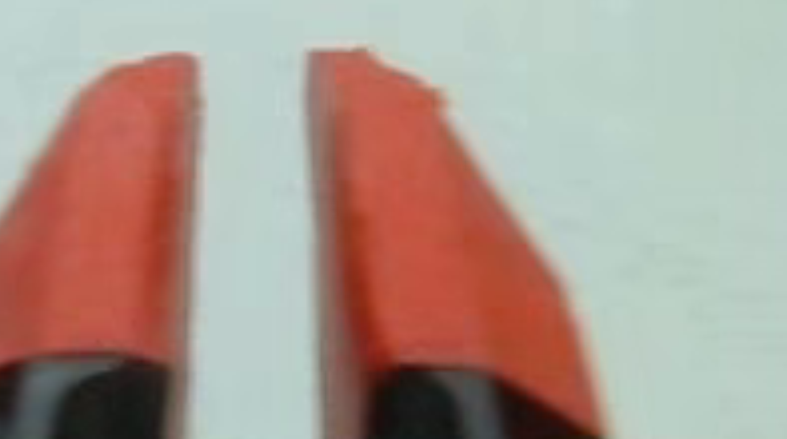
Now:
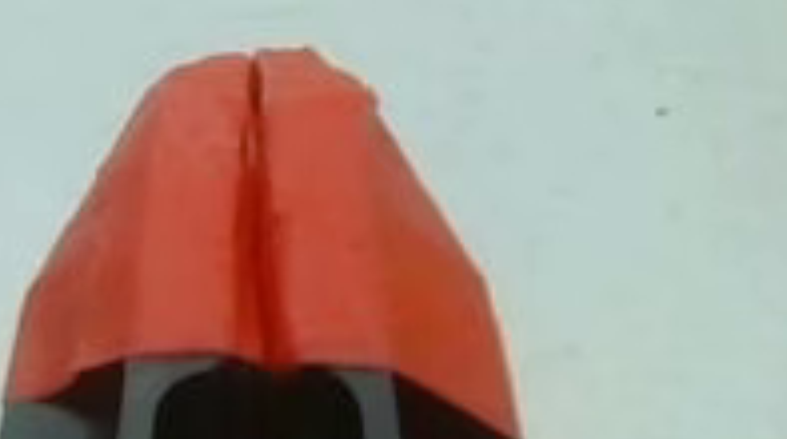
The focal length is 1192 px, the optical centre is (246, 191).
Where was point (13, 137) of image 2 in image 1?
out of view
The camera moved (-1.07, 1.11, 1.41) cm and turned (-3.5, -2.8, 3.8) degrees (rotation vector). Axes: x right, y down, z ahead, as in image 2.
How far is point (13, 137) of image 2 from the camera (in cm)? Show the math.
Same point in image 1: out of view, so can't triangulate
Estimated depth: about 23.4 cm
